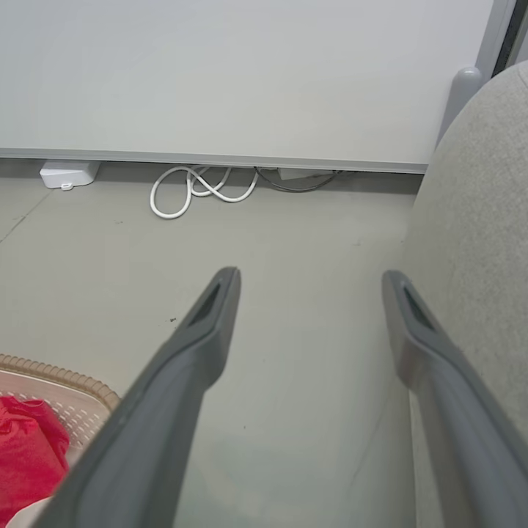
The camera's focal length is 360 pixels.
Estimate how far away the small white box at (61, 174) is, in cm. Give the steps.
True span: about 10.0 cm
Edges: (40, 174), (94, 176)
Span in pixels = sqrt((94 - 40)^2 + (176 - 174)^2) = 54 px
Depth = focal length * true span / span in pixels = 360 * 10.0 / 54 = 66.7 cm
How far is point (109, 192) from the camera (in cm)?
69.4
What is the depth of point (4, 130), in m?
0.63
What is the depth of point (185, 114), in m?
0.59
